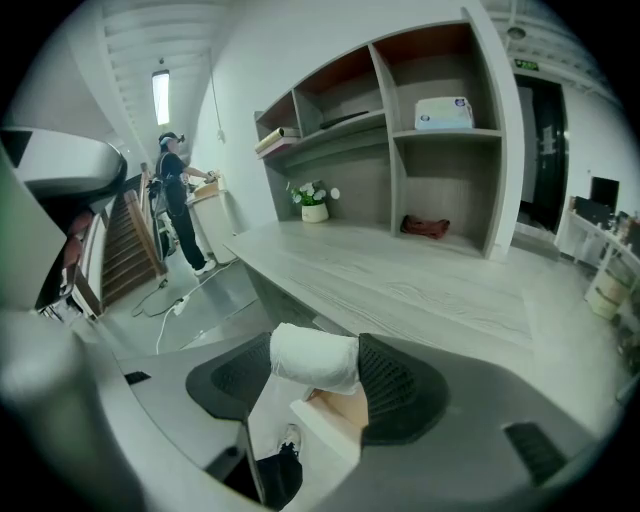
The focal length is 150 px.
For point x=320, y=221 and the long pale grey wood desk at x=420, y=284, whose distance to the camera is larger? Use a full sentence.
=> As for point x=320, y=221 and the long pale grey wood desk at x=420, y=284, the farther away is point x=320, y=221.
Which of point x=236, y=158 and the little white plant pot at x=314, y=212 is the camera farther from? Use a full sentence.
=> Given point x=236, y=158 and the little white plant pot at x=314, y=212, the farther one from the lens is point x=236, y=158.
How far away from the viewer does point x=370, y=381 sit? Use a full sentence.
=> The estimated depth of point x=370, y=381 from the camera is 0.072 m.
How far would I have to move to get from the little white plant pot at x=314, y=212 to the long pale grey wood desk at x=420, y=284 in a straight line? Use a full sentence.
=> The segment joining the little white plant pot at x=314, y=212 and the long pale grey wood desk at x=420, y=284 has a length of 0.502 m.
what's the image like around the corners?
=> dark, with fisheye distortion
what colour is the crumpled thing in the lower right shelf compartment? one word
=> maroon
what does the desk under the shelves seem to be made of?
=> wood or wood-effect board
